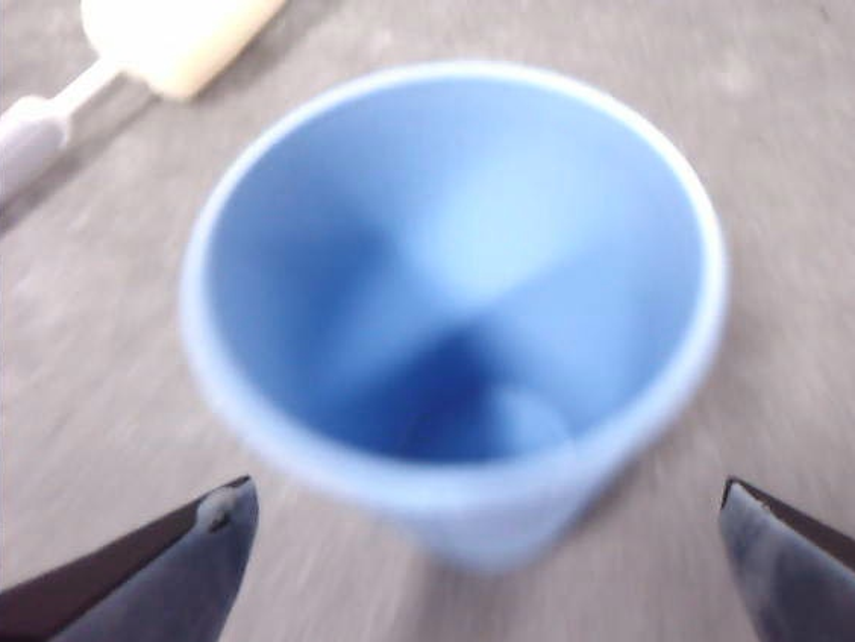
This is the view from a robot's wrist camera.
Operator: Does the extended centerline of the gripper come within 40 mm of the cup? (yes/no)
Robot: Yes
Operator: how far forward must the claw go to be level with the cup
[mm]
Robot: 40 mm
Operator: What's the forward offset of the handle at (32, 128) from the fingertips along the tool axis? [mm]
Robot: 165 mm
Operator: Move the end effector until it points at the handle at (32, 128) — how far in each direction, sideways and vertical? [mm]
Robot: 177 mm to the left, 61 mm up
